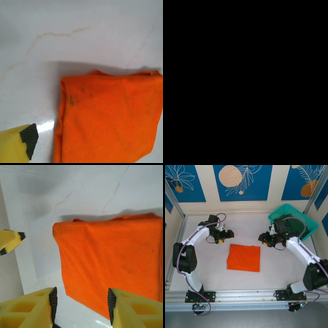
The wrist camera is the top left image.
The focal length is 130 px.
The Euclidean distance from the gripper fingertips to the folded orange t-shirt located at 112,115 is 13.0cm.
